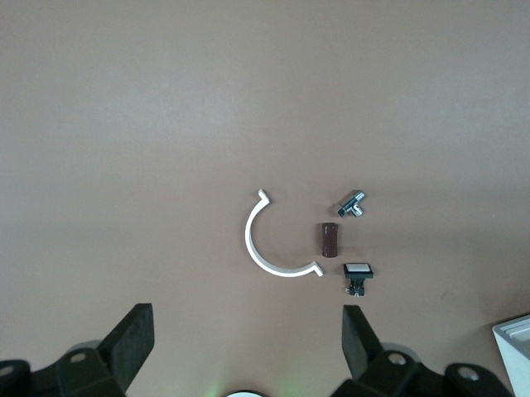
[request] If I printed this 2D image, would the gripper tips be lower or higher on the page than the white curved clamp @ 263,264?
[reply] lower
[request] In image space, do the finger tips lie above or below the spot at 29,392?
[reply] above
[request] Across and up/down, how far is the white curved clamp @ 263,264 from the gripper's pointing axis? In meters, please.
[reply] right 0.002 meters and down 0.095 meters
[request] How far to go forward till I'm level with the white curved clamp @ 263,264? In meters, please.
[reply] 0.439 meters
